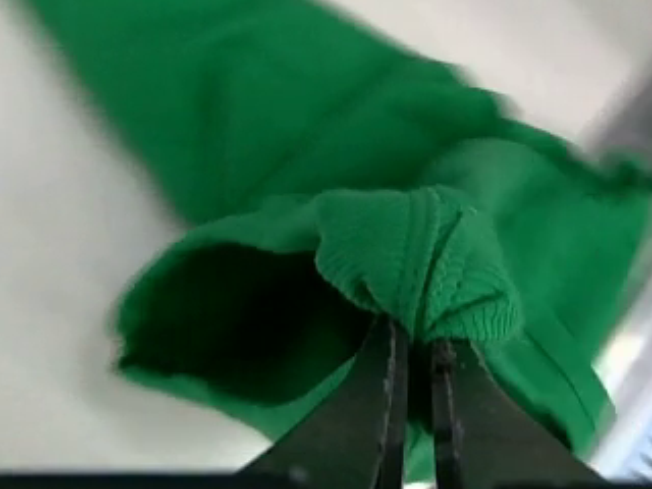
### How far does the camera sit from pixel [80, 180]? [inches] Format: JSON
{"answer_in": 14.3}

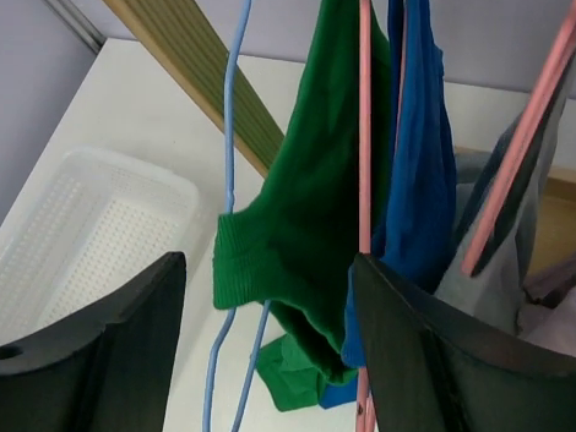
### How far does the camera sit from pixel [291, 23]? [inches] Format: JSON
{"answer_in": 27.3}

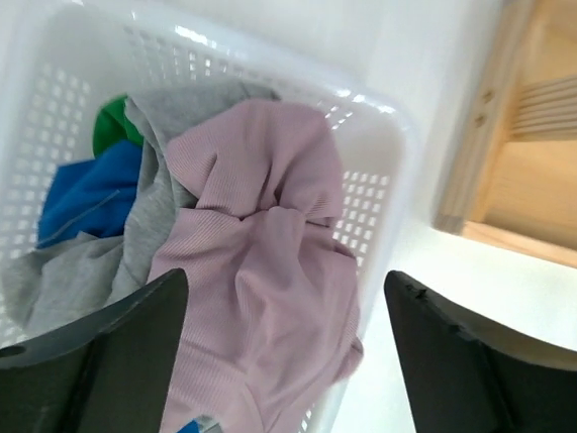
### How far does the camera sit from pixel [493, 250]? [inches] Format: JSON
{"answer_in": 16.0}

